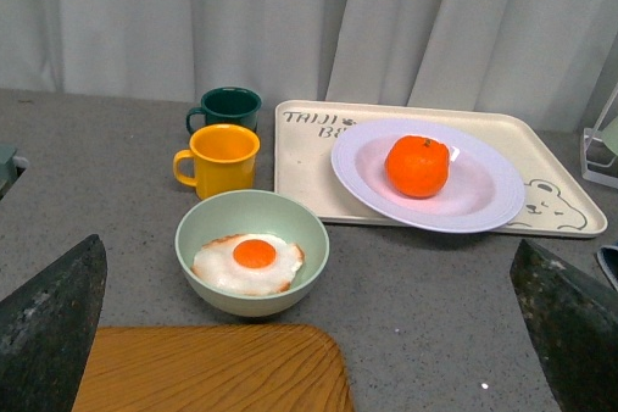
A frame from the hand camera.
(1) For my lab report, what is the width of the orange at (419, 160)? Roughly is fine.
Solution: ~7 cm.
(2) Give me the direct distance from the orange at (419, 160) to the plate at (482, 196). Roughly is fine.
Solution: ~10 cm.
